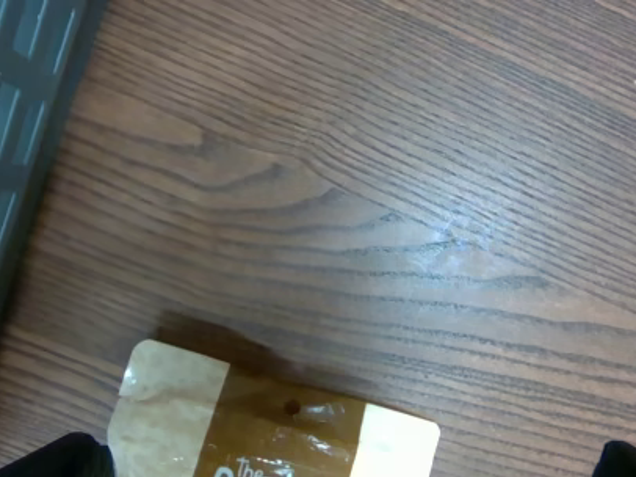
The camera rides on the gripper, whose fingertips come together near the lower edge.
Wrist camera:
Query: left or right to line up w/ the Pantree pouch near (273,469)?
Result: Left.
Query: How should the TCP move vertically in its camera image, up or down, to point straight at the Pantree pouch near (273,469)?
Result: Down.
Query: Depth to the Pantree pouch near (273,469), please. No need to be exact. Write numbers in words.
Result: Two hundred twenty-eight millimetres.
